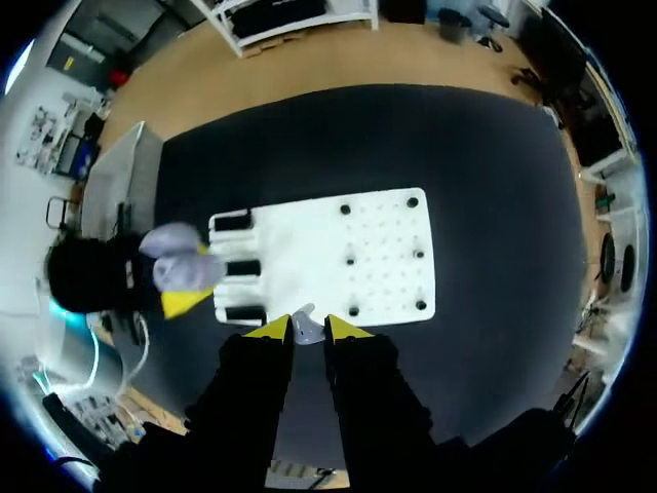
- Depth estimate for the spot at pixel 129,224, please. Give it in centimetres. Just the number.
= 27.7
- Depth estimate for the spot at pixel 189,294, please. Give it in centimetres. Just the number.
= 12.4
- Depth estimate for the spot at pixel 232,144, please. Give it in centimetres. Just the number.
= 31.2
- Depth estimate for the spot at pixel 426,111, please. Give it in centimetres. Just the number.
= 24.4
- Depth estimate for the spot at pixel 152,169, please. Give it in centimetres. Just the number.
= 33.8
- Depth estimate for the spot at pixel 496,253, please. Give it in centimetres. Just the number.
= 21.2
